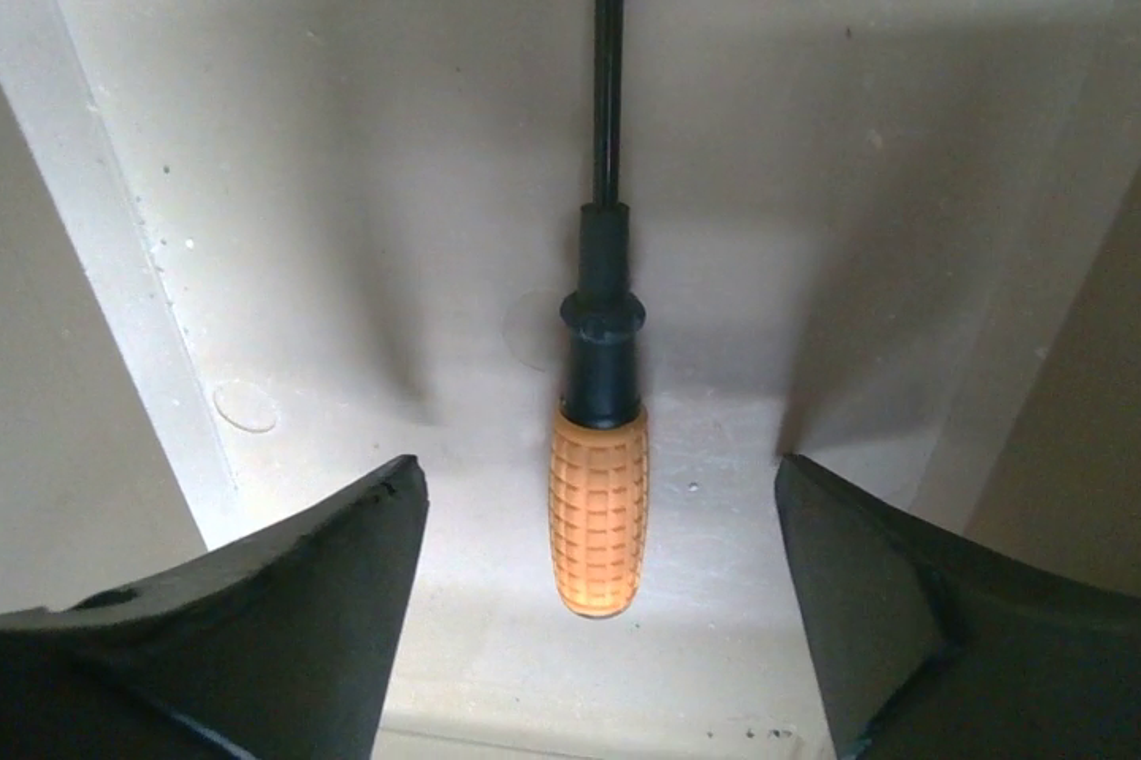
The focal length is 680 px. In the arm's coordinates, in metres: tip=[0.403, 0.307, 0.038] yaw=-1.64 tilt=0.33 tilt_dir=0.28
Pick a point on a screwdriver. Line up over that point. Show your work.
Screwdriver: at (598, 507)
Spot straight below the gripper: (604, 464)
Offset right in the picture ≈ -0.001 m
Offset up in the picture ≈ -0.006 m
Picture right, in the arm's axes = (cos(yaw), sin(yaw)) = (cos(-1.64), sin(-1.64)) = (-0.069, -0.998)
Picture up, in the arm's axes = (-sin(yaw), cos(yaw)) = (0.998, -0.069)
Move = offset right * picture right + offset up * picture up = -0.001 * (-0.069, -0.998) + (-0.006) * (0.998, -0.069) = (-0.006, 0.001) m
Target = tip + move = (0.403, 0.307) + (-0.006, 0.001) = (0.397, 0.308) m
Distance to move = sqrt((-0.006)^2 + 0.001^2) = 0.006 m
Lined up before moving (within 0.02 m)? 0.006 < 0.02, so yes
